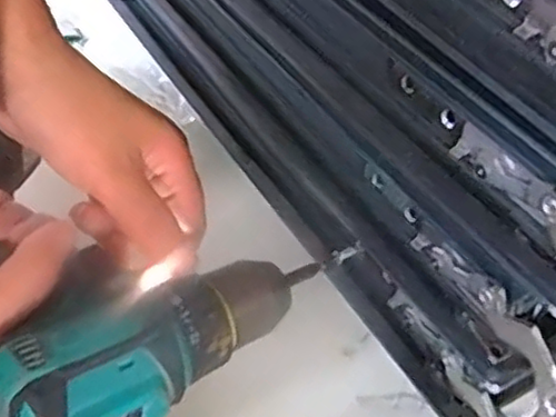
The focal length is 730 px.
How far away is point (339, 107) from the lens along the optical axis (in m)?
0.363

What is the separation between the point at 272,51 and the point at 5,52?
149 mm

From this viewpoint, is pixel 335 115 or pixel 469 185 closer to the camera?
pixel 469 185

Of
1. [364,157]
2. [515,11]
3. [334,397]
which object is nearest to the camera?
[515,11]

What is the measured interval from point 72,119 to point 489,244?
181mm

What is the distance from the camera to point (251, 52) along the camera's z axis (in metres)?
0.424

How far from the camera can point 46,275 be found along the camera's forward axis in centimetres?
31.2

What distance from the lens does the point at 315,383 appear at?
1.436 feet

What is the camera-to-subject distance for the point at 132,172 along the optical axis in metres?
0.326

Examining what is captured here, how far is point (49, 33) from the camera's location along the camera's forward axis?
1.068 feet

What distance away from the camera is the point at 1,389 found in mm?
279

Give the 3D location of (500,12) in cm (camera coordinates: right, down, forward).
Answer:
(7.2, -6.3, 23.6)

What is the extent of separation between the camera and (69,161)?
0.326m

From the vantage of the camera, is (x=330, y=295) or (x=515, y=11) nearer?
(x=515, y=11)

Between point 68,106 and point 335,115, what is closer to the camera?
point 68,106

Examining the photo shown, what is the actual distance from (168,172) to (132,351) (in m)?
0.093

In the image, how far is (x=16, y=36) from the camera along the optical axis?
1.031 feet

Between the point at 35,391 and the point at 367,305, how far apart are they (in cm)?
18.8

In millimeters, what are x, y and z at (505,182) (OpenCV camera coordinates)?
(82, -9, 265)

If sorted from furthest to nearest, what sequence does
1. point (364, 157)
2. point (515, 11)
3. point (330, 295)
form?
point (330, 295)
point (364, 157)
point (515, 11)

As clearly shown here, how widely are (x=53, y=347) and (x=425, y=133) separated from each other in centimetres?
17.2

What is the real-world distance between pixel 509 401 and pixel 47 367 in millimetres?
203

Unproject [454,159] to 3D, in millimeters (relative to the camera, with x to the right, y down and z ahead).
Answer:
(70, -19, 292)
